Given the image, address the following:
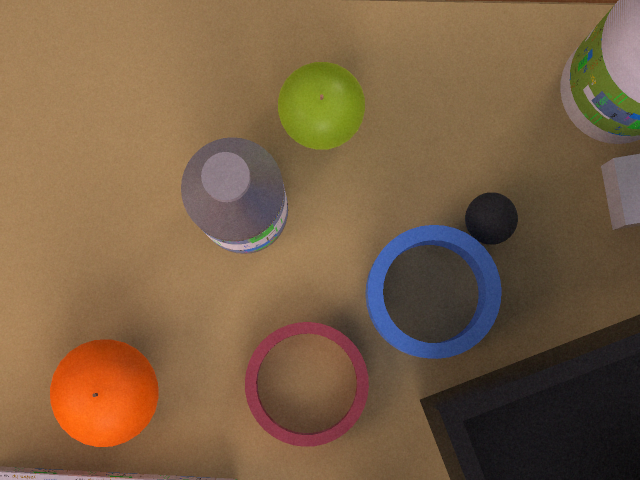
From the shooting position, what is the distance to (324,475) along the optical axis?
1.039m

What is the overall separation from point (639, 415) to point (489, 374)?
0.122 metres

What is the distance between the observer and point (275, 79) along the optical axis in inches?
41.83

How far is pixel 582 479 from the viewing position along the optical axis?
1036 mm

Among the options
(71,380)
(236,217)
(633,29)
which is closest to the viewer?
(633,29)

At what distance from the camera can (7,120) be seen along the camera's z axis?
1.060m

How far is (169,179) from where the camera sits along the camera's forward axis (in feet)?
3.466

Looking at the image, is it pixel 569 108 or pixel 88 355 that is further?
pixel 569 108

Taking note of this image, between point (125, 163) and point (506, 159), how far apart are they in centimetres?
29.6

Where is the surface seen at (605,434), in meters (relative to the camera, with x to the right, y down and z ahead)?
(0.218, 0.148, 1.039)

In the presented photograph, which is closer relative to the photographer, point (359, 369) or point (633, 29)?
point (633, 29)

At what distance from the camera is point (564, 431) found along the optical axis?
103.9 centimetres

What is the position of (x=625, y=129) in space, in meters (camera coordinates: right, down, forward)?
(0.223, -0.081, 0.993)

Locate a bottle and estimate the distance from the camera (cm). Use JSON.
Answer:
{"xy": [235, 195], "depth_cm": 84.0}

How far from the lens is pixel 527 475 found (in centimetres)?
103.6

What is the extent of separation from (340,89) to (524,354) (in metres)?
0.248

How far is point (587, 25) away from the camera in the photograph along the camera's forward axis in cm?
106.6

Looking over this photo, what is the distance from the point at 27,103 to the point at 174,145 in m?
0.119
